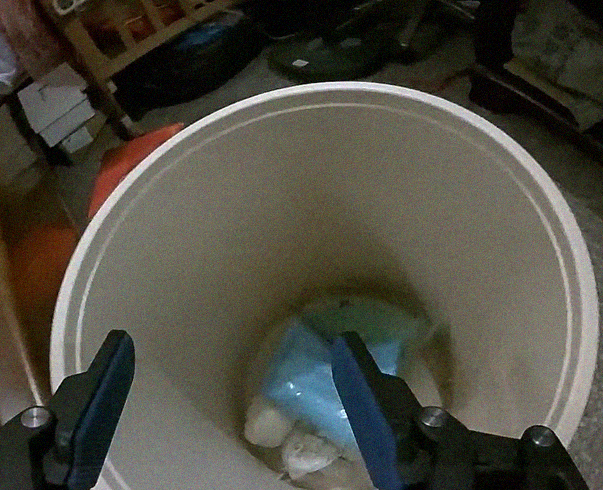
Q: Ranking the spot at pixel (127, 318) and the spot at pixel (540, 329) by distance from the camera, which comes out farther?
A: The spot at pixel (127, 318).
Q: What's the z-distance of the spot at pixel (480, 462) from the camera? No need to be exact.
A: 7 centimetres.
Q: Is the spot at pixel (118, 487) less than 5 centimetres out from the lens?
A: No.
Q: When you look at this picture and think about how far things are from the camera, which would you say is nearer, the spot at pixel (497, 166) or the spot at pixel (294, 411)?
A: The spot at pixel (497, 166).
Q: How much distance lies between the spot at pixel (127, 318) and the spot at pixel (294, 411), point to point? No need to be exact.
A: 15 centimetres.
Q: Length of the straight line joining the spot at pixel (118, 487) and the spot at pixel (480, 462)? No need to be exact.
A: 14 centimetres.
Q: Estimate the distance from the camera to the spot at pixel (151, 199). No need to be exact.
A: 23 centimetres.
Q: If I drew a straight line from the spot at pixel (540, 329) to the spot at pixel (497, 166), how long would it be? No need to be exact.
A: 9 centimetres.
